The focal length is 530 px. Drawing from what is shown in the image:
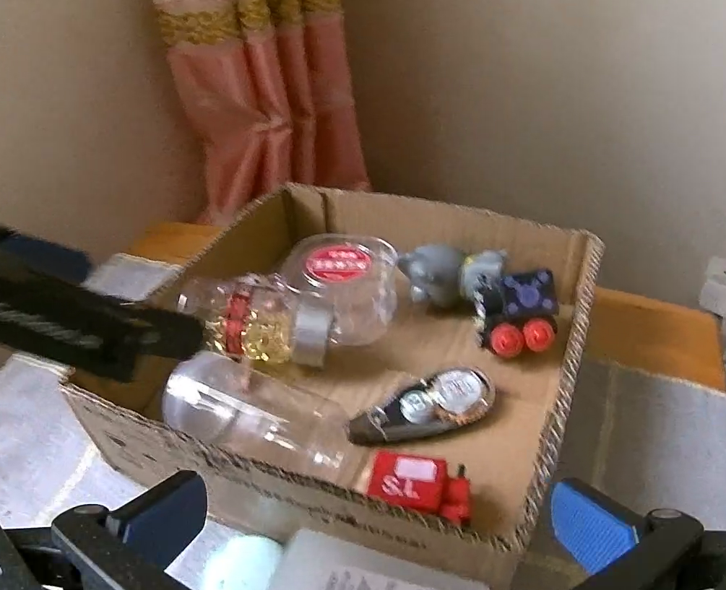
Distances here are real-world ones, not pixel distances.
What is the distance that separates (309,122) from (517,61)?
1.132 feet

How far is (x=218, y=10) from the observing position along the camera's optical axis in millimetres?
567

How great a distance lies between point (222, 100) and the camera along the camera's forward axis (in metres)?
0.680

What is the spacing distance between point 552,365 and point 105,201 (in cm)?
62.0

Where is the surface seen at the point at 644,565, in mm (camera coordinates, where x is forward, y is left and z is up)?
(65, -43, -40)

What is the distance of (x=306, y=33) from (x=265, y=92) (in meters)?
0.105

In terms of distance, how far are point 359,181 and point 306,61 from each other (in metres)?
0.213

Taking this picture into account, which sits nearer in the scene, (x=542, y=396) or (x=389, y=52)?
(x=542, y=396)

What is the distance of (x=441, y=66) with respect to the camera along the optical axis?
2.758 feet

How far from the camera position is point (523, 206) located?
36.10 inches

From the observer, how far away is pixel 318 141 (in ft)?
2.517

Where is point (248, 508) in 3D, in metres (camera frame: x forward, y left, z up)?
(0.236, 0.055, -0.100)

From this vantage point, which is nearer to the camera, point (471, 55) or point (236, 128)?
point (236, 128)

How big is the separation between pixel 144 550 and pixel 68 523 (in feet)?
0.064

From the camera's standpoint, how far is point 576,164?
0.824 m

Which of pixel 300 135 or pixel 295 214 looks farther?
pixel 300 135

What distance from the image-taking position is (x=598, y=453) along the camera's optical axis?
28.8cm

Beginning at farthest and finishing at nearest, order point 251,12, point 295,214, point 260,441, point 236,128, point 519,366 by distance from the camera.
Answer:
point 236,128, point 251,12, point 295,214, point 519,366, point 260,441

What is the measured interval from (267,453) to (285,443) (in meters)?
0.012

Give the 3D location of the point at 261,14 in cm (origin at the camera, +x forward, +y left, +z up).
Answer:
(57.9, 12.2, 34.2)

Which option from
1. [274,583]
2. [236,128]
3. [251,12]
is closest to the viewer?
[274,583]

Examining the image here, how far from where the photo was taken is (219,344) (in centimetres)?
31.2

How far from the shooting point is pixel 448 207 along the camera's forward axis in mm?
382
